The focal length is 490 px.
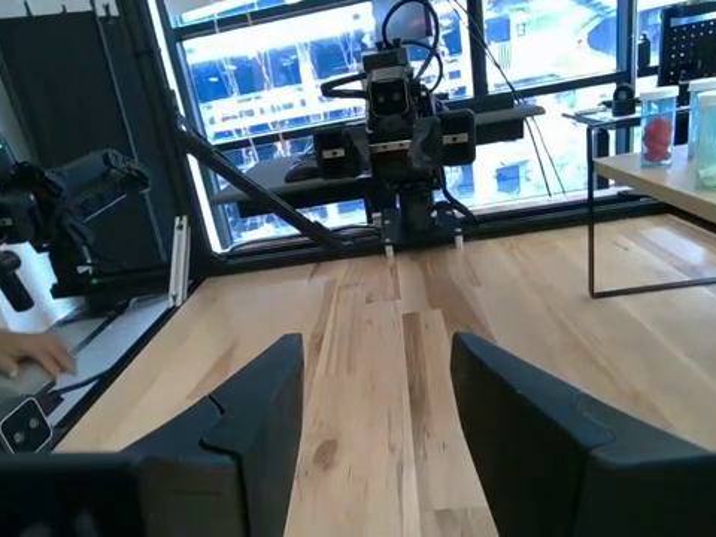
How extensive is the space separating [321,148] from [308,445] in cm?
34.1

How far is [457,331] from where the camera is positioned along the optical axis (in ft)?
1.642

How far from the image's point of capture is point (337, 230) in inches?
32.27

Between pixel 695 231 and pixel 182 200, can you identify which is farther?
pixel 182 200

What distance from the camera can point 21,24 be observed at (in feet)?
5.287

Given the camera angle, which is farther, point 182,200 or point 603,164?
point 182,200

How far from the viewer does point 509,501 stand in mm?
80

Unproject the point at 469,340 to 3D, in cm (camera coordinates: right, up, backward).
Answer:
(2.3, -1.5, -10.1)

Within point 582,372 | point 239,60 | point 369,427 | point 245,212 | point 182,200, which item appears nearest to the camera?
point 369,427

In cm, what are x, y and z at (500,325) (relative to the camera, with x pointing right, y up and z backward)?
(14.4, -5.9, -49.8)

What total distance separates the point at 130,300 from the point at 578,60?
1.913 meters

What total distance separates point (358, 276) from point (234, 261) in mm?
225

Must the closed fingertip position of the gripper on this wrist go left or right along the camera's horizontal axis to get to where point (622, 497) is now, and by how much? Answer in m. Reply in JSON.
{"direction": "right", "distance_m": 0.023}

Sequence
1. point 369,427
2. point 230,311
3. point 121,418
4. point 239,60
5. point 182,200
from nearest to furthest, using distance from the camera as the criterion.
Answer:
point 369,427
point 121,418
point 230,311
point 182,200
point 239,60

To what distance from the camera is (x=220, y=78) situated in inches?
87.96

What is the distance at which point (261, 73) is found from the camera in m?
2.220

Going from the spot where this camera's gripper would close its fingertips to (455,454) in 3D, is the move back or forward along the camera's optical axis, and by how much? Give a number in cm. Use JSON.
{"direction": "forward", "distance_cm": 23.0}

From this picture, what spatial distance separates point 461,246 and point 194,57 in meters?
1.981

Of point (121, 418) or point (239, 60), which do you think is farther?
point (239, 60)

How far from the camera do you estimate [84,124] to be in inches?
67.34

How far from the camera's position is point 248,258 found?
79.6 cm

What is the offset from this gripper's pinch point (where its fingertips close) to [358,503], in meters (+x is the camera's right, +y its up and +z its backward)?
(-0.006, -0.133, -0.201)

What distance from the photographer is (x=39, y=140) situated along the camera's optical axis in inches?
67.22

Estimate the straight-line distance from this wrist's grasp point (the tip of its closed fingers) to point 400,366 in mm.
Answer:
356

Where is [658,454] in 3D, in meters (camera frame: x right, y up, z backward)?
(0.036, -0.022, -0.058)

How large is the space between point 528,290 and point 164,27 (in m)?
0.608

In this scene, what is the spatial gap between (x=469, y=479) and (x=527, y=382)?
26.8 centimetres
